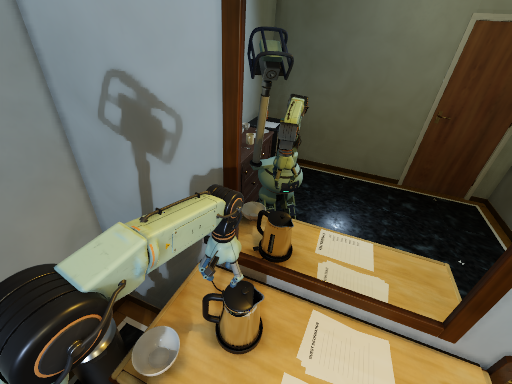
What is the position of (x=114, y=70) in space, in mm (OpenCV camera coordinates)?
(-500, -430, 858)

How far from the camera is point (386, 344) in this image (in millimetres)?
925

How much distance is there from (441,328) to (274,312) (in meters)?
0.592

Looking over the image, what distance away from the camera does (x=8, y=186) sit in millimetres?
983

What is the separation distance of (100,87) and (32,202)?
2.033 feet

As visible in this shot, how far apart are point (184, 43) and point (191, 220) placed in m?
0.579

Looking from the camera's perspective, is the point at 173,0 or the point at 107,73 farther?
the point at 107,73

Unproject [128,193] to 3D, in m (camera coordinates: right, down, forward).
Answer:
(-0.620, 0.007, 1.181)

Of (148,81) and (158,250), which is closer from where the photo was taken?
(158,250)

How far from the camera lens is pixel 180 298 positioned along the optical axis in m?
1.031

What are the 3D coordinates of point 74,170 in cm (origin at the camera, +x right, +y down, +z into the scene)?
(-91.0, -10.8, 121.7)

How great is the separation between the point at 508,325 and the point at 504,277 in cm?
23.9

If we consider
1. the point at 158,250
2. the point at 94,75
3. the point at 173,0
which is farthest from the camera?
the point at 94,75

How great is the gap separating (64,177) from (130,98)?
0.614 metres

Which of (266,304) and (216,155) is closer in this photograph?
(216,155)

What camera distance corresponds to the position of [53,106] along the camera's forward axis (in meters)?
1.060

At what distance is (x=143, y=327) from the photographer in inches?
65.08

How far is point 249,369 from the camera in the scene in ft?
2.718

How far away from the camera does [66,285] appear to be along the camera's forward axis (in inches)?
11.00

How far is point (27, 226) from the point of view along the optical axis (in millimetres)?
1084

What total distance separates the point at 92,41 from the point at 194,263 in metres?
1.017

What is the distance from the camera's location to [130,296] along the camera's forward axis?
176.1cm

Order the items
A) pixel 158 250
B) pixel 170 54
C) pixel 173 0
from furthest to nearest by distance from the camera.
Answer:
pixel 170 54, pixel 173 0, pixel 158 250
